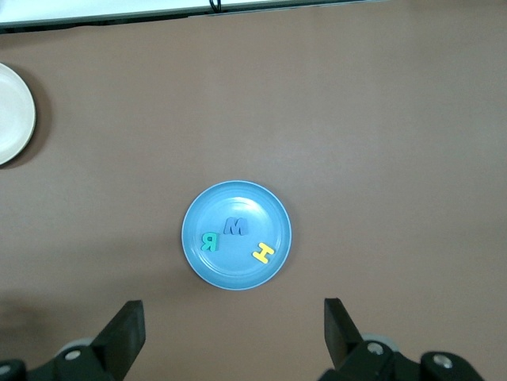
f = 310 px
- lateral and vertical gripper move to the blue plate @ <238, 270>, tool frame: left: 1.6 centimetres, down: 13.1 centimetres
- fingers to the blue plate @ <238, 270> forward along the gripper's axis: 39.0 centimetres
